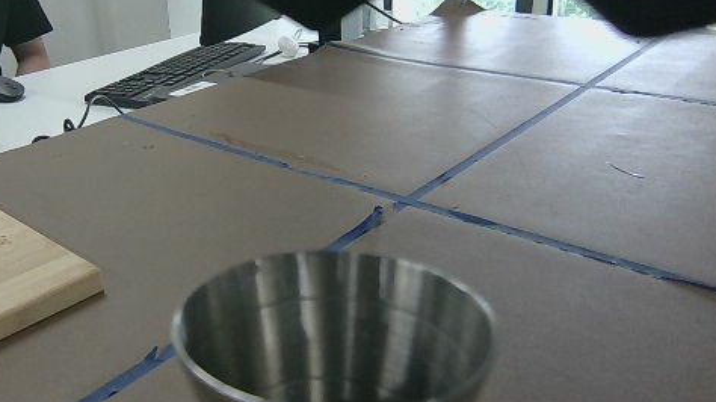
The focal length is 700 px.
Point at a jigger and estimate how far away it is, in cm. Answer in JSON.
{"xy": [283, 339], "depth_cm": 18.9}
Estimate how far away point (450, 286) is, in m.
0.182
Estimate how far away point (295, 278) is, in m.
0.195
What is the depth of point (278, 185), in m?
0.625
